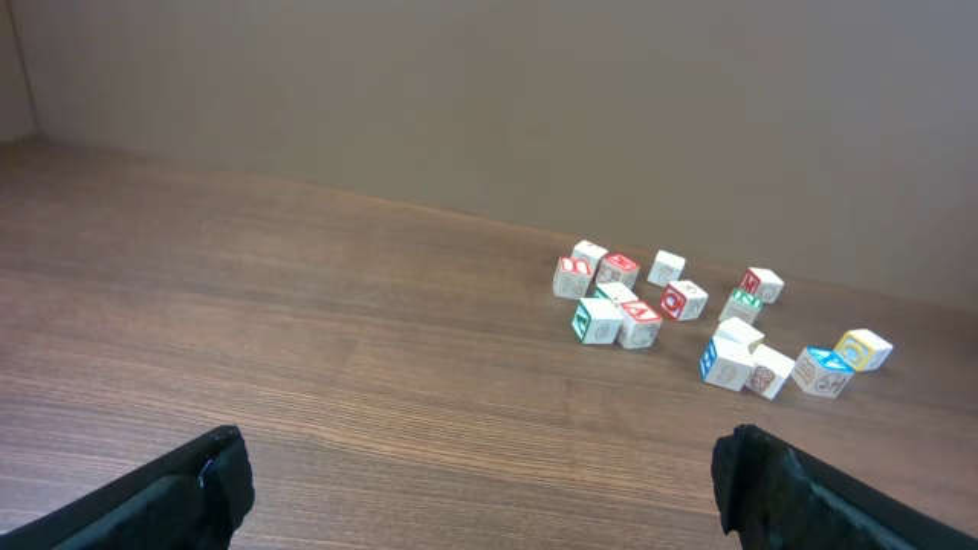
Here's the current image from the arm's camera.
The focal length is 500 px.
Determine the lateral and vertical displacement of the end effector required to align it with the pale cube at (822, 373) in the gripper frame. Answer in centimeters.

right by 28.6; down by 18.8

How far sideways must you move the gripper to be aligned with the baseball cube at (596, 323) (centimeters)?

right by 9.1

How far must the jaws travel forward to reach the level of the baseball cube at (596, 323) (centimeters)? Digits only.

29.1

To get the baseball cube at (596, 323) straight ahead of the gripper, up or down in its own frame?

down

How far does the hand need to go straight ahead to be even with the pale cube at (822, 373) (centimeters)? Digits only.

27.1

